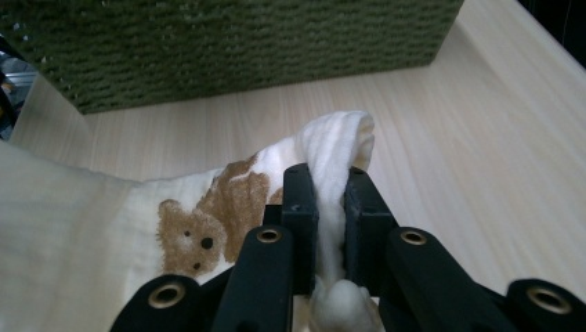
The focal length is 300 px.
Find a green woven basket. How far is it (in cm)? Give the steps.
Pixel: (127, 53)
Edge pixels: (24, 56), (434, 56)
Apparent size = 434 - 24 = 410 px
Actual size ≈ 38.1 cm
Depth = focal length · actual size / apparent size = 300 · 38.1 / 410 = 27.9 cm
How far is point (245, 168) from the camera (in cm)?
10.6
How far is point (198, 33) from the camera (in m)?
0.251
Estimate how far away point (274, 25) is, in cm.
25.8
